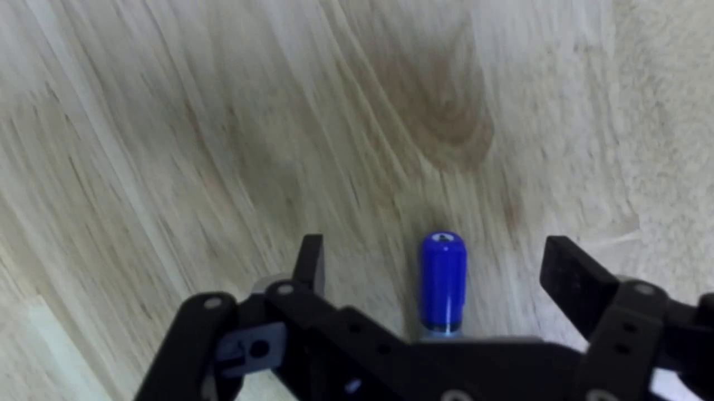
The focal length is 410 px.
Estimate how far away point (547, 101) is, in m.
0.159
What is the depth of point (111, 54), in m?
0.148
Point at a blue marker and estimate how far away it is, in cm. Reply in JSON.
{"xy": [442, 245], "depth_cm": 16.1}
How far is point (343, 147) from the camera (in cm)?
16.1
